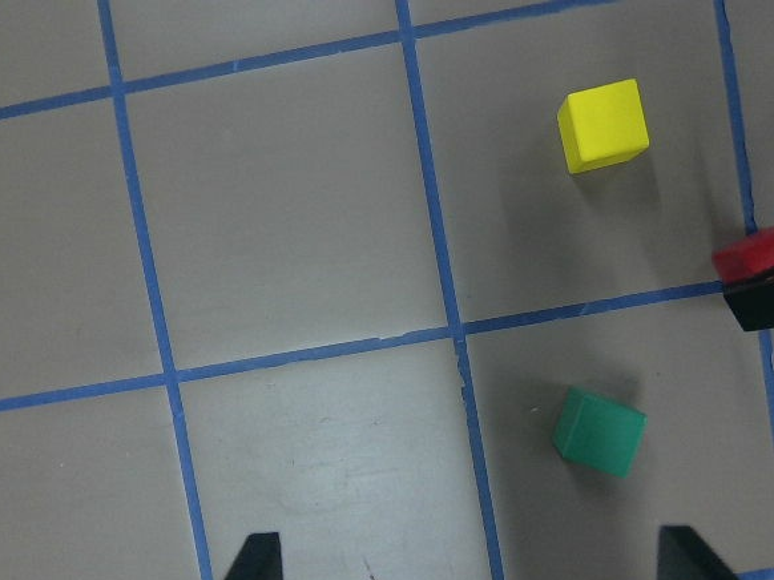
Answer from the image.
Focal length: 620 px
How far away from the fingertips is the red block at (764, 249) (cm)?
Answer:
About 37.2 centimeters straight-line.
